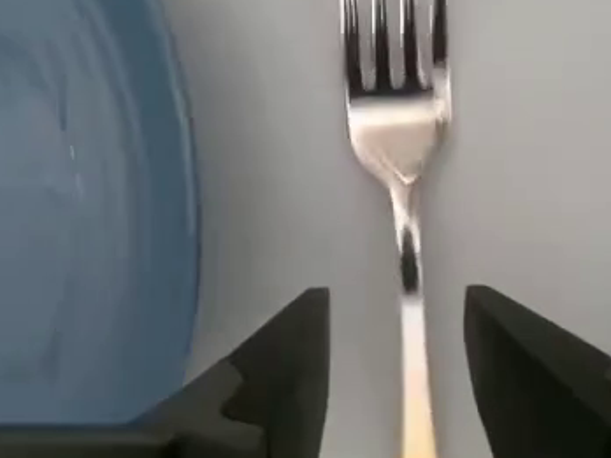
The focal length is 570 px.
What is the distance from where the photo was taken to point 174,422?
0.191 feet

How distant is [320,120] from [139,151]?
46 mm

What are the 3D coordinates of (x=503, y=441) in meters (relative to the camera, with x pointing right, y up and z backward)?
(0.030, -0.032, -0.085)

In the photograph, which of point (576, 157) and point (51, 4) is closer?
point (576, 157)

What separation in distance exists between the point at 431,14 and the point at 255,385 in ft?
0.317

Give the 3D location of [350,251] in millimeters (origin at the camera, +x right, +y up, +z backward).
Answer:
(11, -6, -139)

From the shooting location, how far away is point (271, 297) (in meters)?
0.144

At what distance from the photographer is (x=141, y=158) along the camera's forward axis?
143 millimetres

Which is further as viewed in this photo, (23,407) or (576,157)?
(23,407)

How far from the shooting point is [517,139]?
0.415ft

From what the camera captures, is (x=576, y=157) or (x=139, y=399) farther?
(x=139, y=399)

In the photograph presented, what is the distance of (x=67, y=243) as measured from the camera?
148 mm

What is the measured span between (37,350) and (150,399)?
0.107 ft

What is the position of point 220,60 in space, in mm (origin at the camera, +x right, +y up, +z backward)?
(-21, 41, -139)

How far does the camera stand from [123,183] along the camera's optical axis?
0.145 meters

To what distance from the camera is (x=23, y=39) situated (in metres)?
0.145

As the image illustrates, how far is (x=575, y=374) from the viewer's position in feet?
0.221

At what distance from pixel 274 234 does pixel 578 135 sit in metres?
0.075

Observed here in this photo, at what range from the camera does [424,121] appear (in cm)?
12.9

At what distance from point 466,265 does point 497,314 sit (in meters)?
0.045

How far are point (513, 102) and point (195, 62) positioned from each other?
0.077 meters
